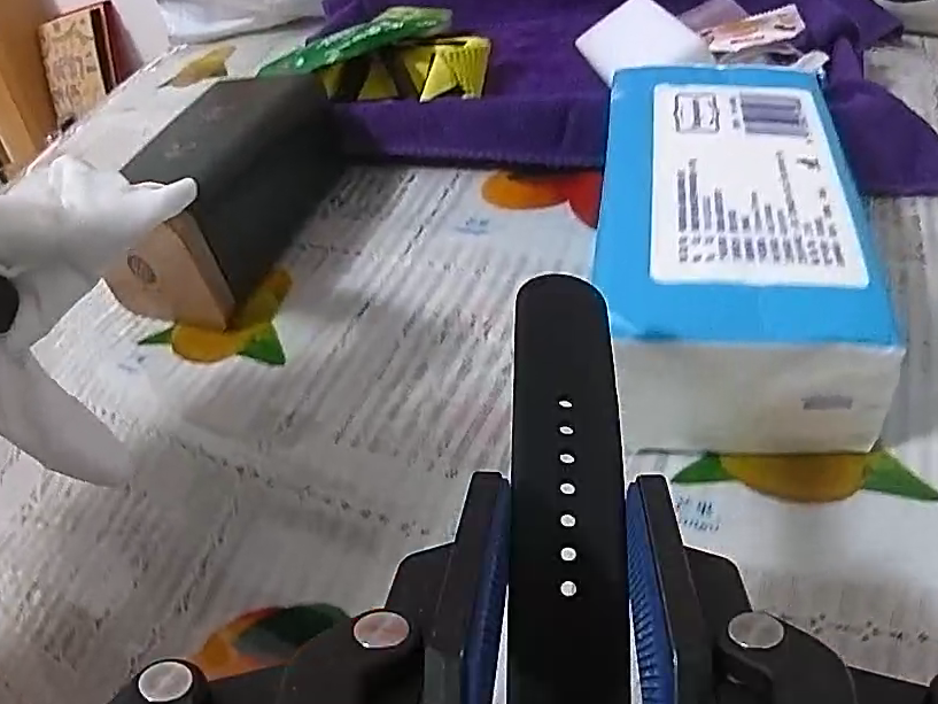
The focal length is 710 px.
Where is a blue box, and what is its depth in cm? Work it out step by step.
Pixel: (735, 262)
Opposite edges: (594, 260), (877, 260)
Apparent span = 877 - 594 = 283 px
True span ~ 8.5 cm
Distance from the camera = focal length * true span / apparent span = 710 * 8.5 / 283 = 21.3 cm
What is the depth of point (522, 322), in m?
0.149
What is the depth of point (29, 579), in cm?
19.6
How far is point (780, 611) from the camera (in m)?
0.180
